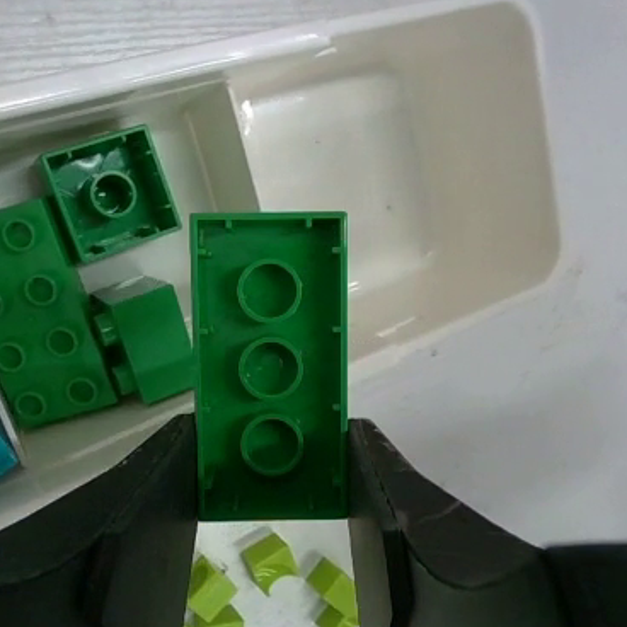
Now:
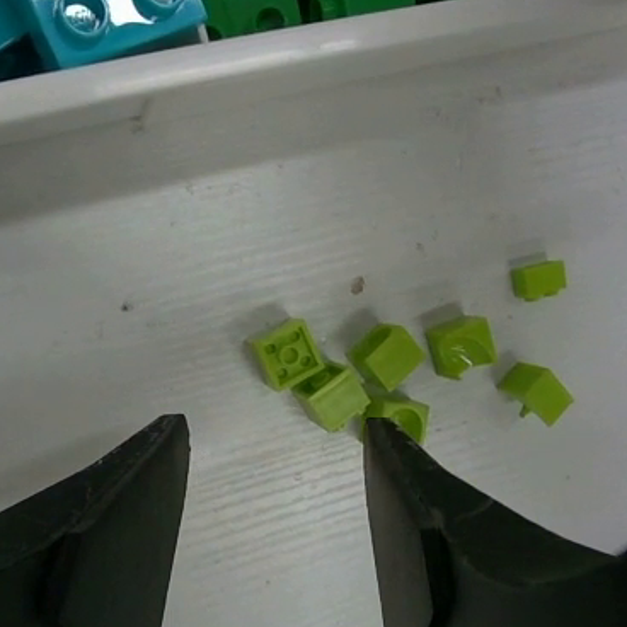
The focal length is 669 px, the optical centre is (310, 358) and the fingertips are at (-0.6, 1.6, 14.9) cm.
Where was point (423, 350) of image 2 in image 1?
[238, 581]
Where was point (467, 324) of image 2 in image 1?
[272, 554]
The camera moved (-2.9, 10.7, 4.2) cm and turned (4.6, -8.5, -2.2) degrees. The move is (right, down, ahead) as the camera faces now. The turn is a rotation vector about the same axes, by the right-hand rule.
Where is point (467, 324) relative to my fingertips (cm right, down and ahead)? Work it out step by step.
In image 1: (272, 554)
Lens distortion: small
Without the rotation = (272, 554) rotated by (-4.6, 8.5, 2.2) degrees = (363, 615)
Shift in y = 615 − 324 = 291 px
Pixels from centre = 615 − 358 = 257 px
Depth = (focal length × move down − pixels from centre × move ahead) ÷ shift = (669 × 10.7 − 257 × 4.2) ÷ 291 = (7158.3 − 1079.4) ÷ 291 = 6078.9 ÷ 291 = 20.9 cm
Right of the camera = (x − centre x) × depth ÷ focal length = (467 − 310) × 20.9 ÷ 669 = 4.9 cm
Down from the camera = (y − centre y) × depth ÷ focal length = (324 − 358) × 20.9 ÷ 669 = -1.1 cm
Offset = (right, down, depth) − fingertips = (4.9, -1.1, 20.9) − (-0.6, 1.6, 14.9) = (5.5, -2.7, 6.0) cm
Between the fingers? no
